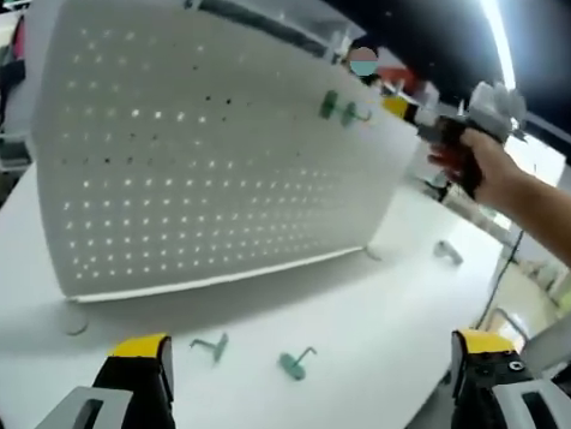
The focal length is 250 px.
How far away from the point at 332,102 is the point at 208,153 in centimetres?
19.9

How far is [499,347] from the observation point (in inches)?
2.52

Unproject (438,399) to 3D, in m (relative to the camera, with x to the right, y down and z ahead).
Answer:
(0.236, 0.298, 0.272)

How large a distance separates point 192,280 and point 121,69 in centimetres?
31.3

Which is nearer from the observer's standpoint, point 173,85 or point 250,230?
point 173,85

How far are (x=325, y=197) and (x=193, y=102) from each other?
29.5 cm

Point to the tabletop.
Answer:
(379, 308)

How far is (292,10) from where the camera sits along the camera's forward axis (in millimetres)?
2342

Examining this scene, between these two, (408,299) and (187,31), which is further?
(408,299)

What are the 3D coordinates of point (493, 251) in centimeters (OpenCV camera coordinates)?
(123.0, 22.2, 113.4)

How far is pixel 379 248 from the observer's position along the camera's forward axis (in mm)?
721

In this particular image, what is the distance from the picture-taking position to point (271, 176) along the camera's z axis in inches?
14.39

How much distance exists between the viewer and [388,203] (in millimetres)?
641

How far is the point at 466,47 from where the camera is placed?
2337 millimetres

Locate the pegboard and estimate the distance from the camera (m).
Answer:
(199, 139), 0.275 m

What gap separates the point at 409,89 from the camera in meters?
3.854

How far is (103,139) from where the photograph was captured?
20.6cm

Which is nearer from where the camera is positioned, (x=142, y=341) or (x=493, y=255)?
(x=142, y=341)

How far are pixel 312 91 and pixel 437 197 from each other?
2165 millimetres
